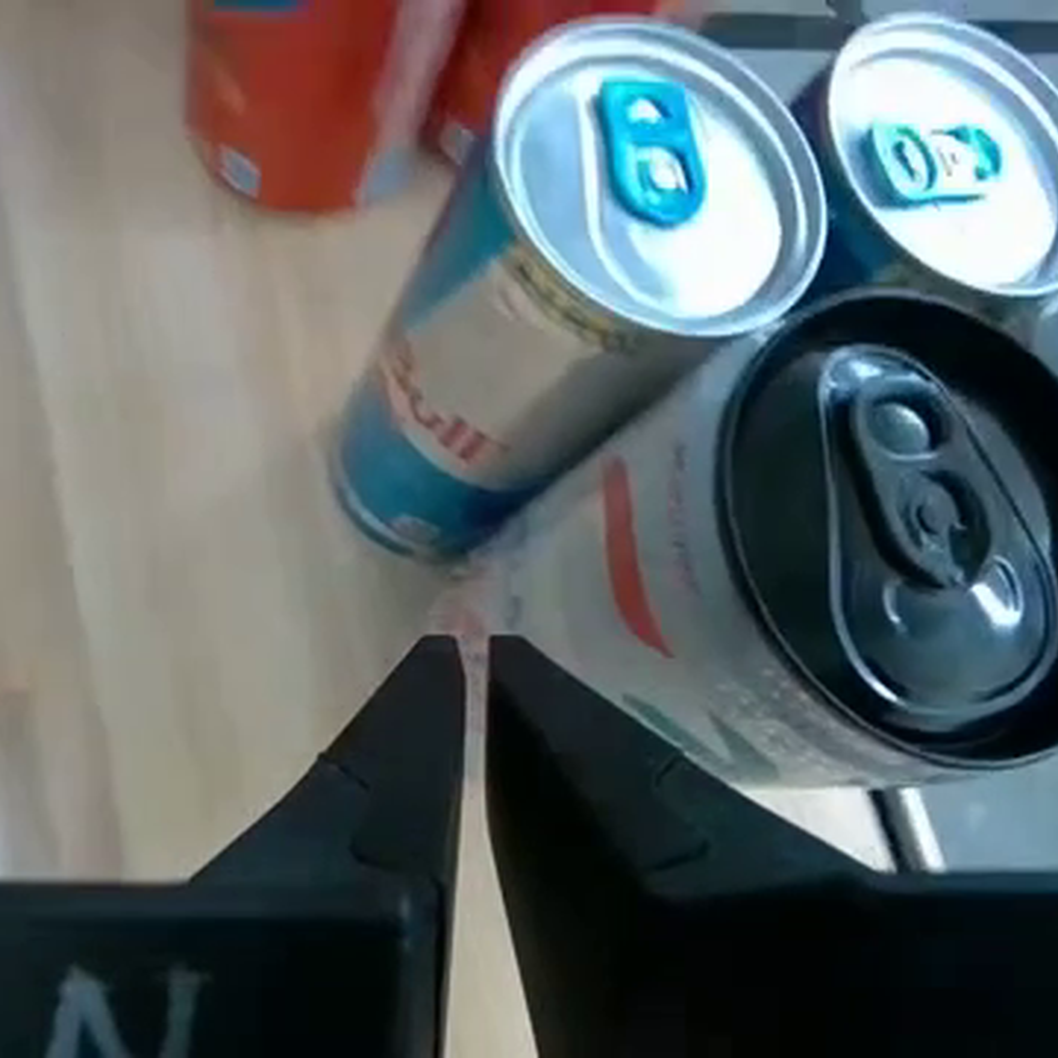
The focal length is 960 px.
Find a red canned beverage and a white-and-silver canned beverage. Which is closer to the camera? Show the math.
Red canned beverage: at (307, 69), depth ≈ 21.2 cm
White-and-silver canned beverage: at (627, 236), depth ≈ 13.2 cm
Depths: 13.2 < 21.2
Closer to the camera: white-and-silver canned beverage
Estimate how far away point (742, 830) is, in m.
0.063
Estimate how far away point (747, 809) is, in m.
0.066
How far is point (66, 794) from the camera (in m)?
0.259
